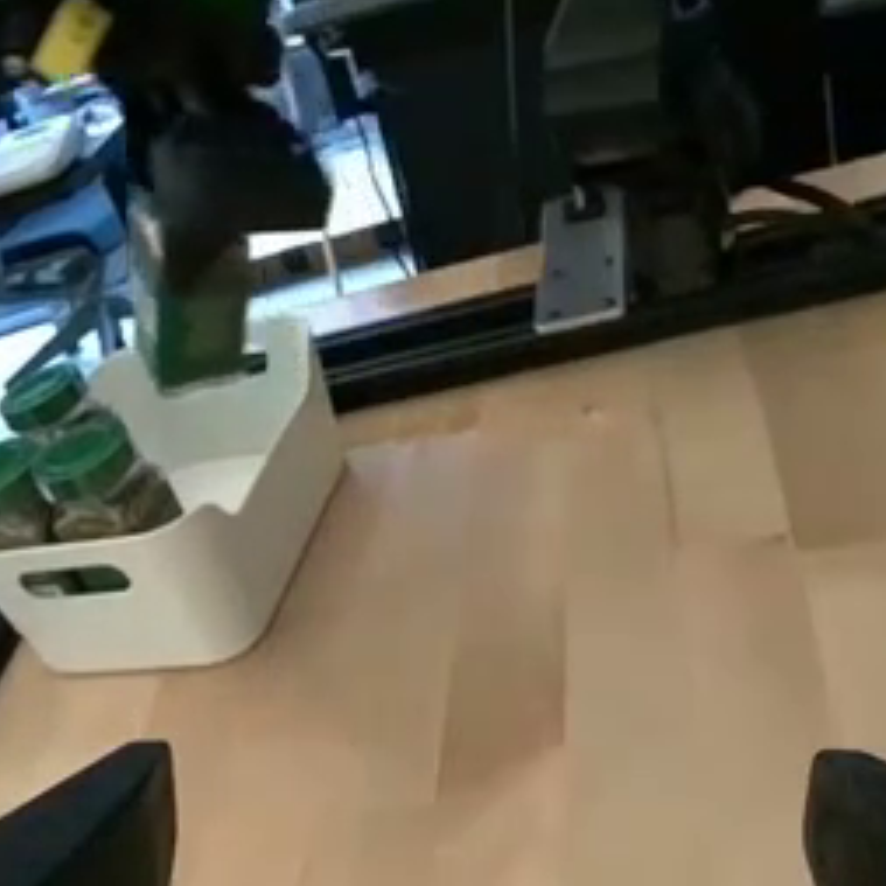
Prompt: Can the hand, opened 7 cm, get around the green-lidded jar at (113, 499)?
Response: Yes.

